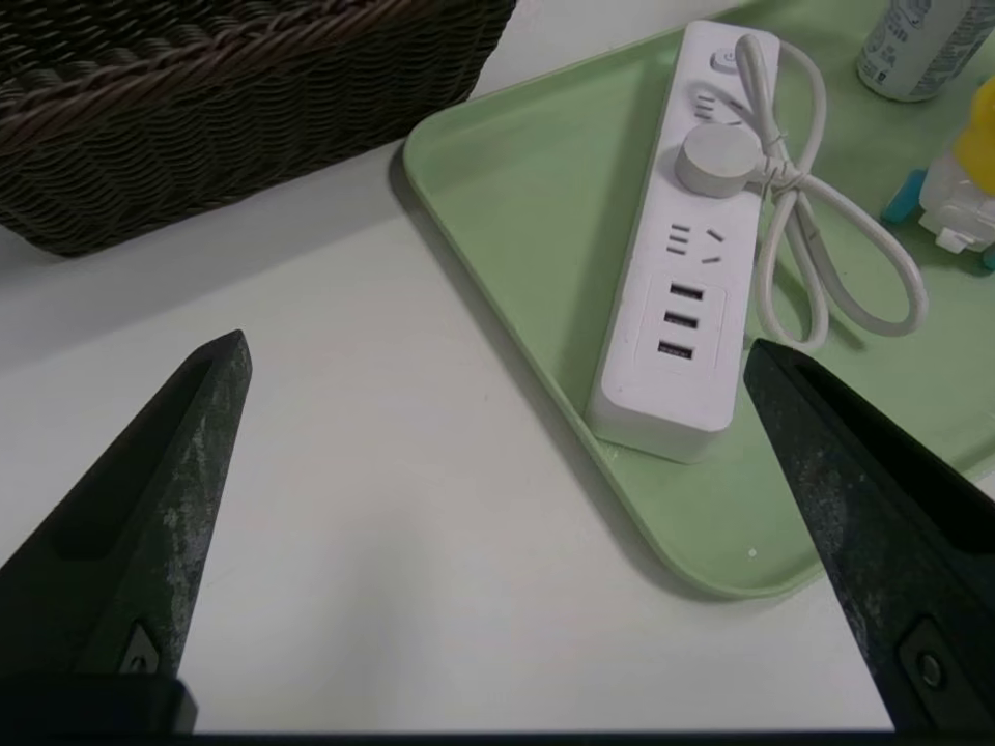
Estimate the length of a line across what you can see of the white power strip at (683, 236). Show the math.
Real size ≈ 4.8 cm
Endpoints: (637, 225), (754, 254)
Size in pixels = √((754 - 637)² + (254 - 225)²) = 121 px
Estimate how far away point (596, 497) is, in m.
0.26
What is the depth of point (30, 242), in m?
0.30
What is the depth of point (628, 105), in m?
0.36
